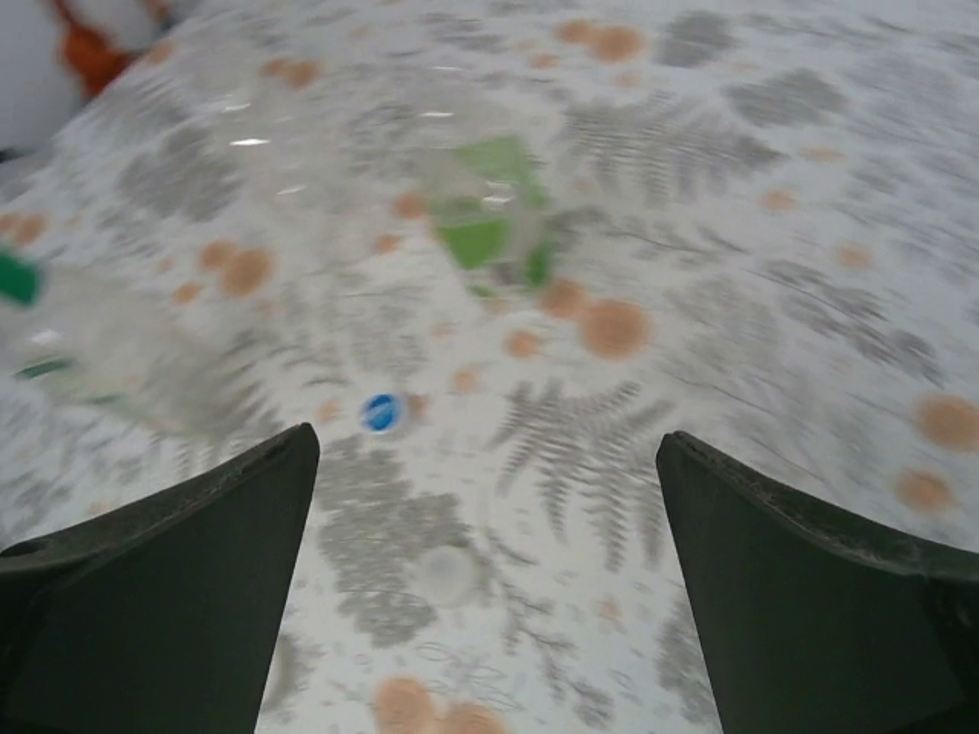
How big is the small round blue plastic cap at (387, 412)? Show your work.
Real size ≈ 2.7 cm
Opposite edges: (361, 412), (403, 412)
Size in pixels = 403 - 361 = 42 px
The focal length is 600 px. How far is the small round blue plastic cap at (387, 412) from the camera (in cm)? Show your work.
Distance = focal length * real size / size in pixels = 600 * 2.7 / 42 = 38.6 cm
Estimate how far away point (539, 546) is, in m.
0.32
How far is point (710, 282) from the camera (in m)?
0.36
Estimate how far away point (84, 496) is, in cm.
42.2
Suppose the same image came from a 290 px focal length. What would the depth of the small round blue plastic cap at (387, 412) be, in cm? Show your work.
Distance = focal length * real size / size in pixels = 290 * 2.7 / 42 = 18.6 cm
